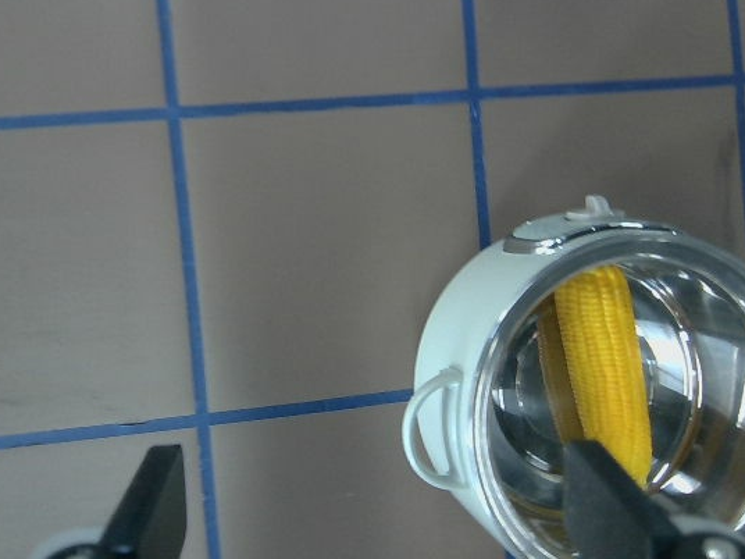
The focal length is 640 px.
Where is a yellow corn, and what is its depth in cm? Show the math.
Location: (595, 308)
Opposite edges: (572, 385), (641, 373)
Apparent size = sqrt((641 - 572)**2 + (385 - 373)**2) = 70 px
Physical size ~ 4.7 cm
Depth = focal length * physical size / apparent size = 640 * 4.7 / 70 = 43.0 cm
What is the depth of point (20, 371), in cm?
48.8
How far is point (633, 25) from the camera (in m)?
0.550
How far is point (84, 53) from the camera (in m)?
0.496
